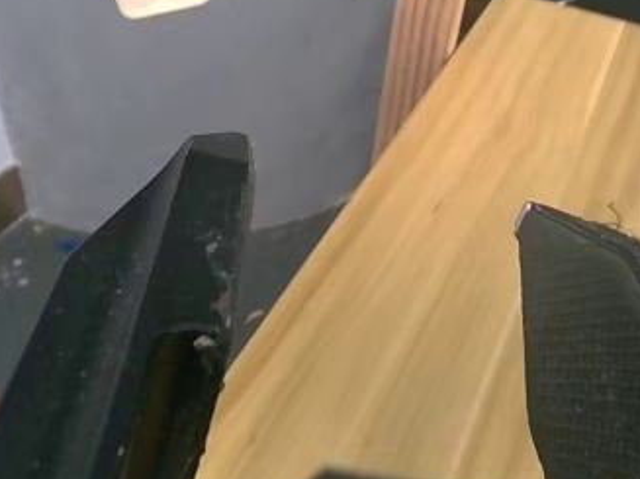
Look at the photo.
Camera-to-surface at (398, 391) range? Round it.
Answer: Approximately 33 centimetres.
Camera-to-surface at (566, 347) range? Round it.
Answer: Approximately 9 centimetres.
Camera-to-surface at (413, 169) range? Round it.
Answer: Approximately 45 centimetres.
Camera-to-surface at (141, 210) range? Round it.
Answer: Approximately 8 centimetres.
